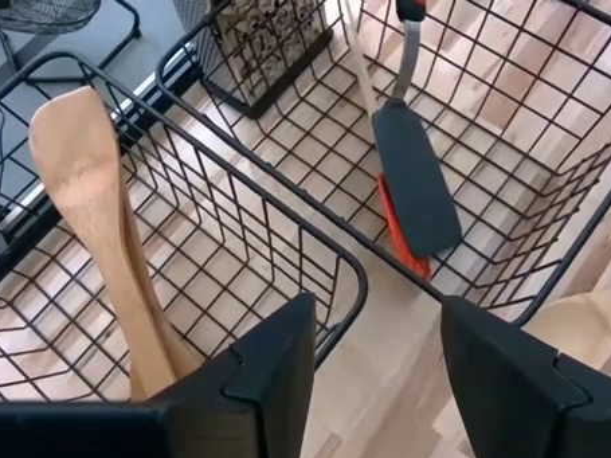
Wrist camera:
[request] Tapping the spatula at (582, 324) on its right side as the camera sees it: will that move the spatula at (582, 324) away from the pale wooden utensil at (71, 133)? Answer in JSON.
[reply] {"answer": "no"}
[request] Sliding the spatula at (582, 324) toward the pale wooden utensil at (71, 133)? Push it left or right, as the camera sees it? Answer in JSON.
[reply] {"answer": "left"}
[request] If y grows downward from the top of the photo, does the spatula at (582, 324) have a bigger y than the pale wooden utensil at (71, 133)? Answer in JSON.
[reply] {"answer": "yes"}
